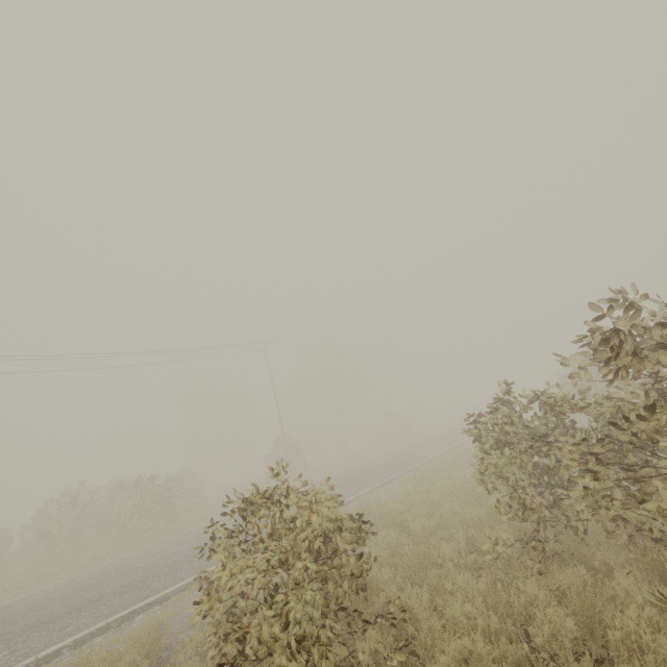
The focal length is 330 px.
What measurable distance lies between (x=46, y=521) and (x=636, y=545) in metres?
26.5

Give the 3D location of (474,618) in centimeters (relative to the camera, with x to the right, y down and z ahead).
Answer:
(190, 384, 449)

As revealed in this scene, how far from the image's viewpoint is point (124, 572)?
10.5 meters

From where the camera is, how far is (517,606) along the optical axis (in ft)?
14.1

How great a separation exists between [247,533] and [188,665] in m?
2.07

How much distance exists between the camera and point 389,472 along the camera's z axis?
679 inches

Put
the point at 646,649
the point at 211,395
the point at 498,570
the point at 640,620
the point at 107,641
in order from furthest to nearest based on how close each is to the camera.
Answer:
the point at 211,395 > the point at 107,641 > the point at 498,570 > the point at 640,620 > the point at 646,649

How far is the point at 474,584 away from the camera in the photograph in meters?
4.66

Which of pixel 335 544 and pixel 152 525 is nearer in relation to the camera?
pixel 335 544

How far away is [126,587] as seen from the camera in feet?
29.9

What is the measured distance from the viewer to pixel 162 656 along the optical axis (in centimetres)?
569

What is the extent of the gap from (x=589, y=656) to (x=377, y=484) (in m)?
12.0

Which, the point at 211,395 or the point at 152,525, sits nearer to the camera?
the point at 152,525

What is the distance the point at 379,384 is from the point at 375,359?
6.20 meters

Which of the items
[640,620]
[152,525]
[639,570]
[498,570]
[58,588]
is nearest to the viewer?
[640,620]

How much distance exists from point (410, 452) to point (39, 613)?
62.6 ft

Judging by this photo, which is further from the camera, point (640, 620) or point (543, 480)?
point (543, 480)

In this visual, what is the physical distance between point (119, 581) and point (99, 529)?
13.0 meters

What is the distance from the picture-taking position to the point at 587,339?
416cm

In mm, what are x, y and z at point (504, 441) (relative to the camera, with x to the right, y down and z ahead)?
(2974, 1871, 5785)
